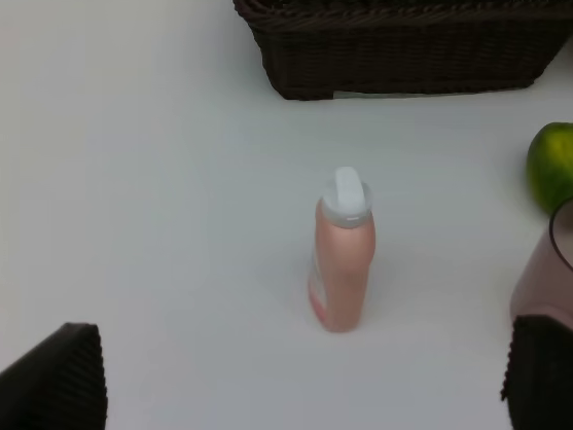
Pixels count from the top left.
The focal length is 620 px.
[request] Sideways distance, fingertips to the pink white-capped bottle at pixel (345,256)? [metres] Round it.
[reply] Right: 0.03 metres.
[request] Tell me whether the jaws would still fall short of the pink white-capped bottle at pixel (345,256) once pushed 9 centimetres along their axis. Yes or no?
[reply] Yes.
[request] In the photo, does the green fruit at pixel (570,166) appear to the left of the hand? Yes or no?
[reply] No.
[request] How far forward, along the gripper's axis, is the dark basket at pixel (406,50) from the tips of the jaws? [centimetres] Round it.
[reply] About 39 centimetres.
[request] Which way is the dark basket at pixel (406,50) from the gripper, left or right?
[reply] Right.
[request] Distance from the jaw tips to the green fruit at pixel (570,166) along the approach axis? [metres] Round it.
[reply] About 0.30 metres.
